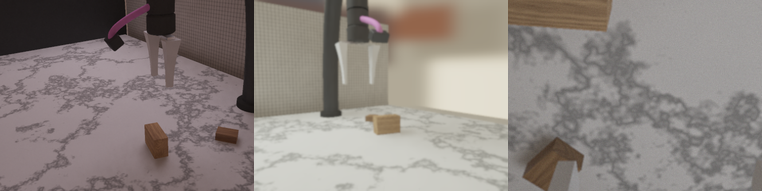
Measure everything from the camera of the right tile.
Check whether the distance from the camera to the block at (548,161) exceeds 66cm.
no
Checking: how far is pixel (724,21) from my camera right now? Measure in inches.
I'd say 9.8in.
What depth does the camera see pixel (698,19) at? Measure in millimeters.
Pixel (698,19) sits about 248mm away.
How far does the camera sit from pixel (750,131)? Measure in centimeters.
Roughly 30.6cm from the viewpoint.
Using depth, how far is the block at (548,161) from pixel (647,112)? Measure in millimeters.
Just about 101mm.
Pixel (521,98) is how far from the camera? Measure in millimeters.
It's 289mm away.
